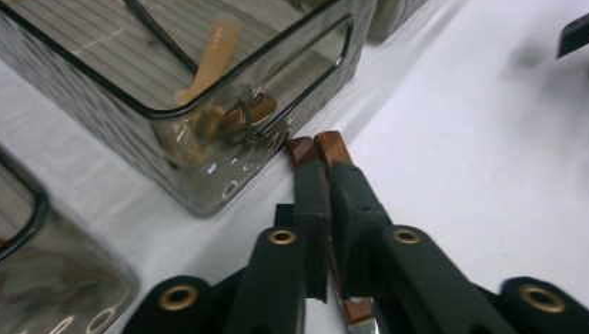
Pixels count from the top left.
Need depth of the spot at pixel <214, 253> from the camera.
~0.147 m
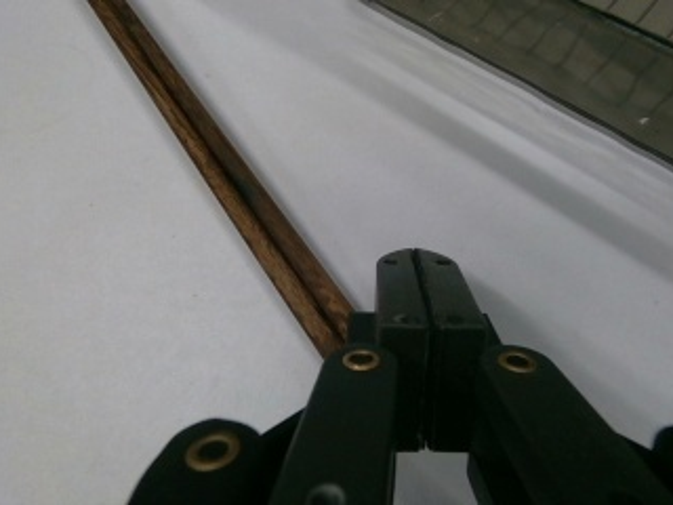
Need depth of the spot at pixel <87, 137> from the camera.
~0.151 m
